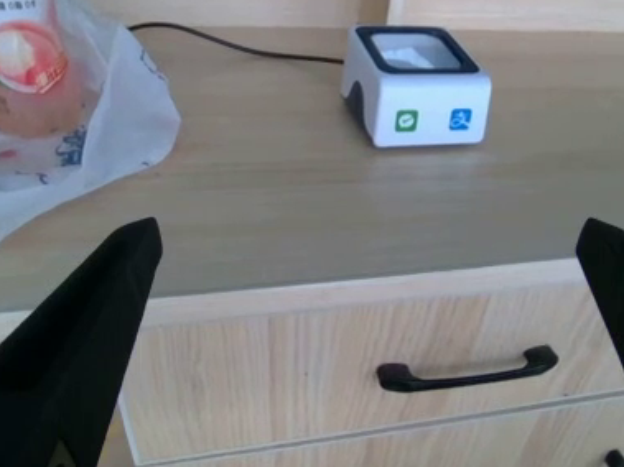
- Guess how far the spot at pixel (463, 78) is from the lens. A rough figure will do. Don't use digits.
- Four hundred twelve millimetres.
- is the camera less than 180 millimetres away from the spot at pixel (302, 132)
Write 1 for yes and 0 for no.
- 0
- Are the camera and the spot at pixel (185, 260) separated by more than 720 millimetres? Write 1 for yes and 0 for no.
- 0
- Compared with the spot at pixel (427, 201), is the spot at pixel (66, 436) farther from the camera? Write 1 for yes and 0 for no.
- 0
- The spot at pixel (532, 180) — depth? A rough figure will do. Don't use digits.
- Four hundred millimetres.
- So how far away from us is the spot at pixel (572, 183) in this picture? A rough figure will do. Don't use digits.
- Three hundred ninety-eight millimetres.
